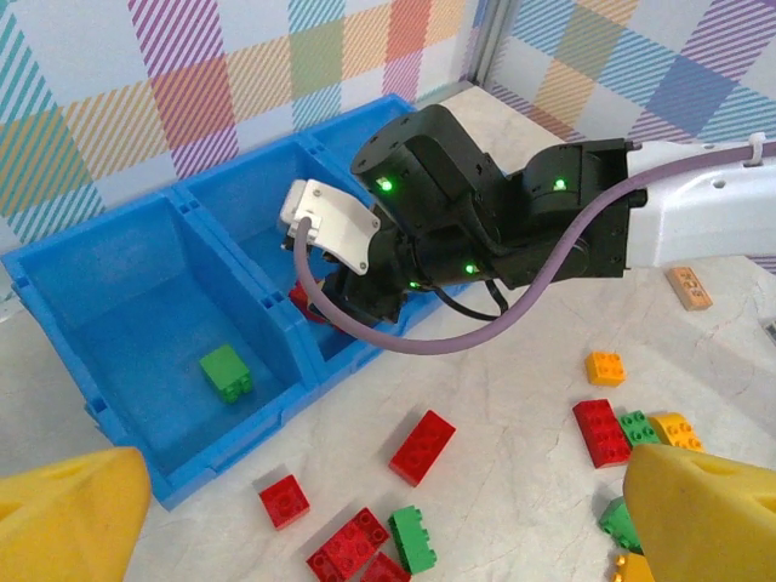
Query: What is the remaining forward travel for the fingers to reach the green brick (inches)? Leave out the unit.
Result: 12
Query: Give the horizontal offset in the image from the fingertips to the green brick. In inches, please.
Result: left 6
